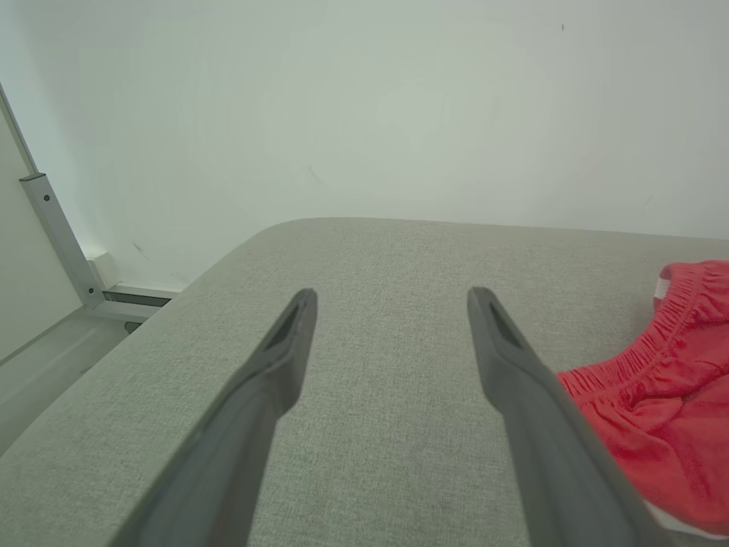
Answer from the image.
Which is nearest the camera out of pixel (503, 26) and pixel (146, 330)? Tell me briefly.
Pixel (146, 330) is closer to the camera.
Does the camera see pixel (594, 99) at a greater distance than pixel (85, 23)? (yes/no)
no
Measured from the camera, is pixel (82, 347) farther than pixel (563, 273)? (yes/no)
yes
